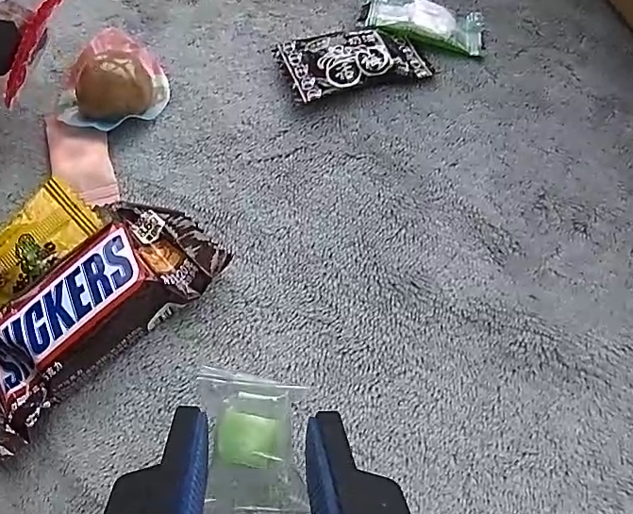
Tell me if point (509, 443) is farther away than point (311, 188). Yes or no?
no
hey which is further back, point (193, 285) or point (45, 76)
point (45, 76)
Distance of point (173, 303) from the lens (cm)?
14.9 cm
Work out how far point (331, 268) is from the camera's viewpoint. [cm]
15.8 cm
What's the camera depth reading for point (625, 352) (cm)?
14.4 cm
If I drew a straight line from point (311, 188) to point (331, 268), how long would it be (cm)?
2.6 cm
